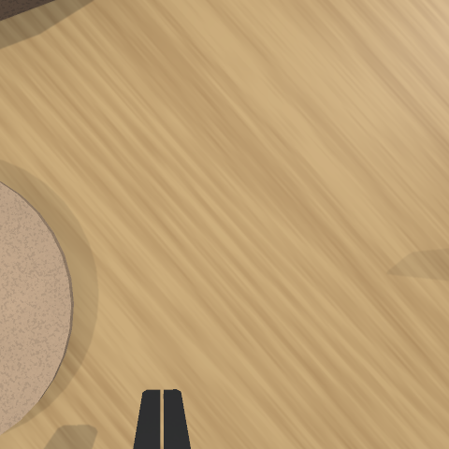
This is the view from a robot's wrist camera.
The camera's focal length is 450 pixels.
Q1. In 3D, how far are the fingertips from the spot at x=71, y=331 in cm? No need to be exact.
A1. Roughly 5 centimeters.

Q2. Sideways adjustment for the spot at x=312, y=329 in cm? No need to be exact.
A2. That's 5 centimeters to the right.

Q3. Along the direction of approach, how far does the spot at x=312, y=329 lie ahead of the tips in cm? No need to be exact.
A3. I'd say 3 centimeters.

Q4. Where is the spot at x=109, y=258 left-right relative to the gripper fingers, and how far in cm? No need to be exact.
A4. It comes to 2 centimeters to the left.

